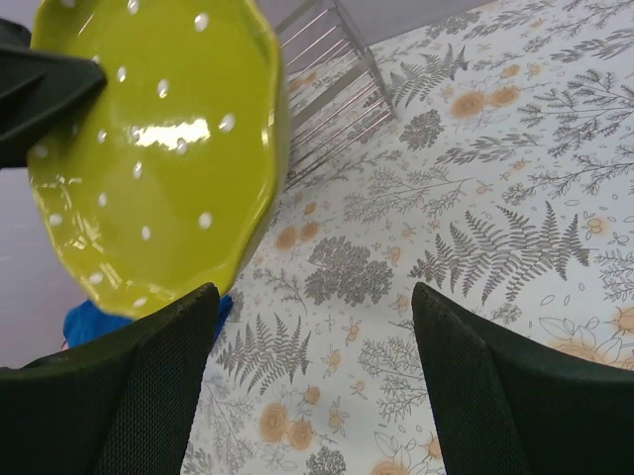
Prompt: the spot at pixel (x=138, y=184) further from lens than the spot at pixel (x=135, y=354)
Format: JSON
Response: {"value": true}

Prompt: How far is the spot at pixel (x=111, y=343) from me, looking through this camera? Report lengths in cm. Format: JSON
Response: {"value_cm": 8.8}

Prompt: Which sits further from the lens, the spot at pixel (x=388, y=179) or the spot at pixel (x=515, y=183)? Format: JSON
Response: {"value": "spot at pixel (x=388, y=179)"}

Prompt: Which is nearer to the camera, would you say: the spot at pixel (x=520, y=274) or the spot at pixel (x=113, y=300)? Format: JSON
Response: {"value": "spot at pixel (x=113, y=300)"}

